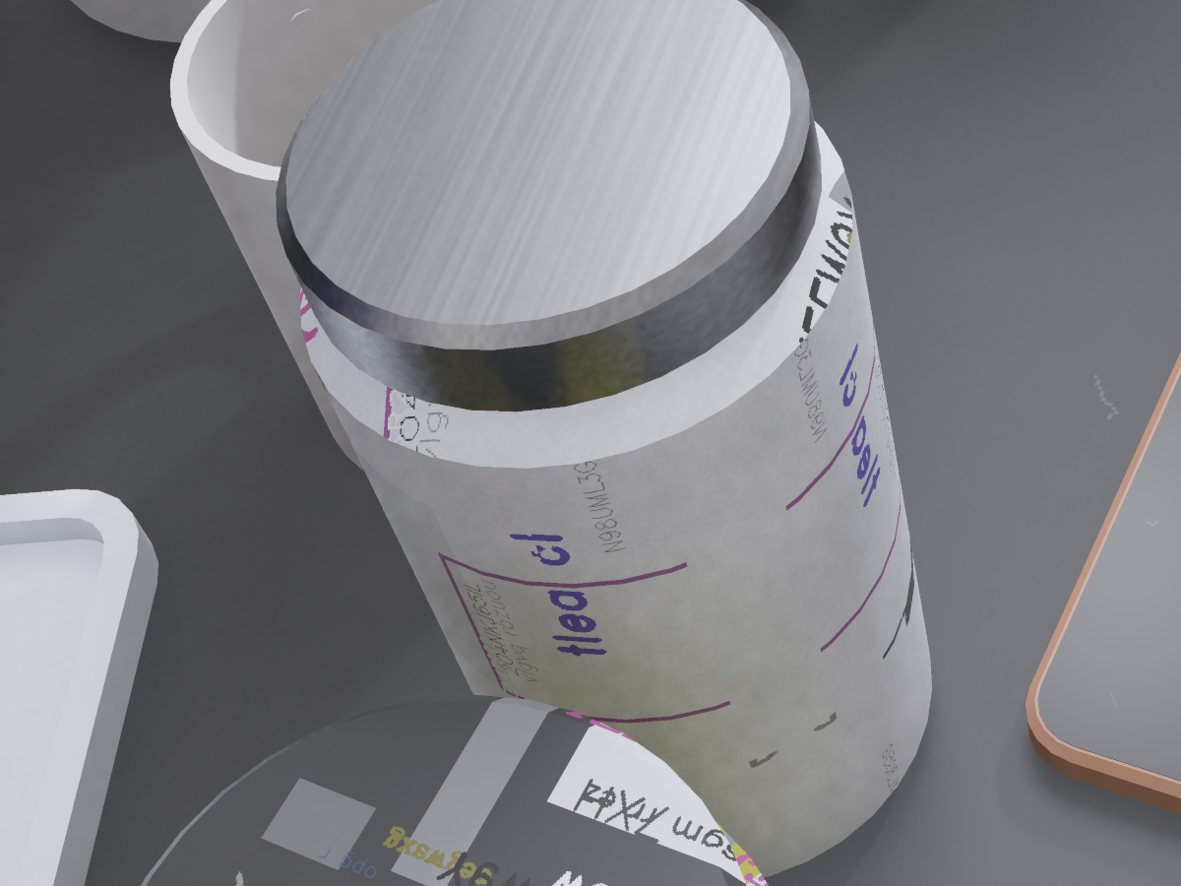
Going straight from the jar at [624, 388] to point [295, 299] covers 13.5 centimetres.
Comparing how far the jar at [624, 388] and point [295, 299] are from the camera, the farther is point [295, 299].
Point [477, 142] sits 25.3 centimetres from the camera.
